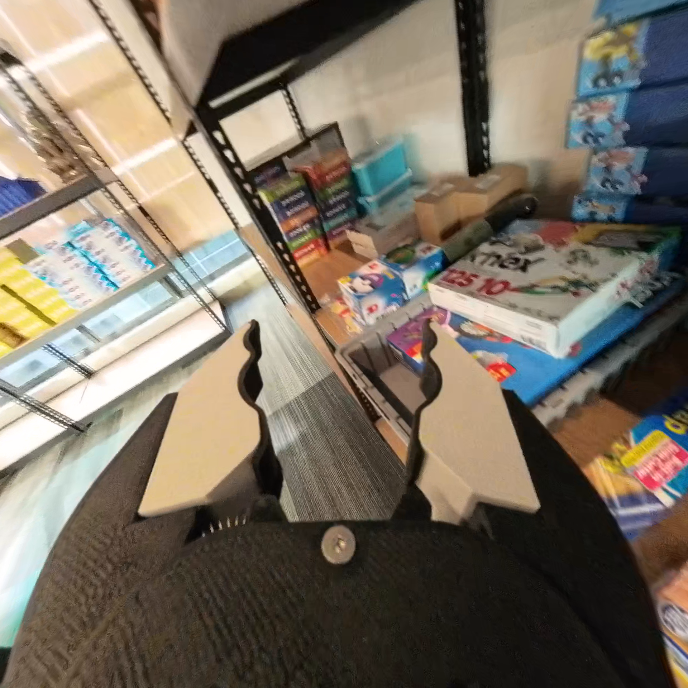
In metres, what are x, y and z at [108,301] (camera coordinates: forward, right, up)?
(1.733, -1.417, 0.257)

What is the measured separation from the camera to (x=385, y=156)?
2.965 ft

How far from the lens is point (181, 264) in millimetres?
2377

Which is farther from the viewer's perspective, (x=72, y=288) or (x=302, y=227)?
(x=72, y=288)

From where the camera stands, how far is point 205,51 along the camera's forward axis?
28.5cm

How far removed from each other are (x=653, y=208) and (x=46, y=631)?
0.569 meters

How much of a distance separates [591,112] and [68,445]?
114.10 inches

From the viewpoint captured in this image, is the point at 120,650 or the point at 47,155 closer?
the point at 120,650

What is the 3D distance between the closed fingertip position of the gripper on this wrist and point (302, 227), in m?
0.880

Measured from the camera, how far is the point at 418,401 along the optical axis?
1.546 feet

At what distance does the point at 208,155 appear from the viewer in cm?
208.6

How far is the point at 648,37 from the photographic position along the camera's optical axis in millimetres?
295

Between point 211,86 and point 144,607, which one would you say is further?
point 211,86

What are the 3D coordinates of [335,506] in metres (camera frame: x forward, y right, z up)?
(1.061, -0.030, -0.599)

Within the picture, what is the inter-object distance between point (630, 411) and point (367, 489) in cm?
89.6

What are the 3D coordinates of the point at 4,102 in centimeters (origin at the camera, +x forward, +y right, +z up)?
(160.6, -189.1, 134.3)

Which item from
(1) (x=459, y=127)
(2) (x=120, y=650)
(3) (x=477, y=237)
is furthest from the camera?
(1) (x=459, y=127)

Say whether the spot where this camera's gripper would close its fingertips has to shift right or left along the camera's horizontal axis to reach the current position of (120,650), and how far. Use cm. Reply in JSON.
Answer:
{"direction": "left", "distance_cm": 2.9}

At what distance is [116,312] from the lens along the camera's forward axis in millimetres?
2455

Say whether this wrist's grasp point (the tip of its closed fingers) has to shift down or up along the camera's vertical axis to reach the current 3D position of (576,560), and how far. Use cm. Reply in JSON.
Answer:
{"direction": "down", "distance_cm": 5.2}

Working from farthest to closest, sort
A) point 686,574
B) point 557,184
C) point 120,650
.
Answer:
point 557,184, point 686,574, point 120,650

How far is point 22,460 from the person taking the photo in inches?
76.46

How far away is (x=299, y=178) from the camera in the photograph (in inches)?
34.30

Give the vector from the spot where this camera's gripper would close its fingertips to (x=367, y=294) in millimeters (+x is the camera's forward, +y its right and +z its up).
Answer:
(311, 39, 67)

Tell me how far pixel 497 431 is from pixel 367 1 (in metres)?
0.747

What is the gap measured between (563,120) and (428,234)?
322 mm

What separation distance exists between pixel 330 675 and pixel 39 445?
9.369ft
